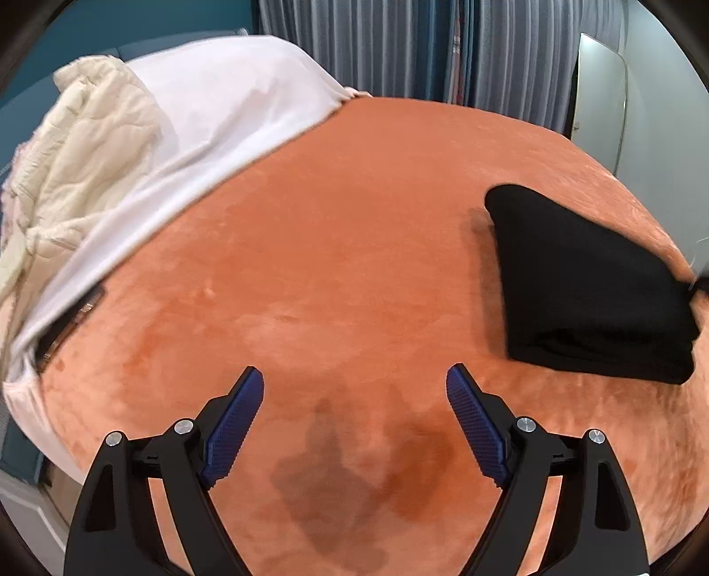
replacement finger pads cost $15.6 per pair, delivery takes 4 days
Which is the closer of the two, the orange blanket at pixel (354, 231) or point (287, 186)? The orange blanket at pixel (354, 231).
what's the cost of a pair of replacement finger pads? $15.6 per pair
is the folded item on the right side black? yes, it's black
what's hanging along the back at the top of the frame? grey-blue curtains
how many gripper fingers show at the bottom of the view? There are two gripper fingers.
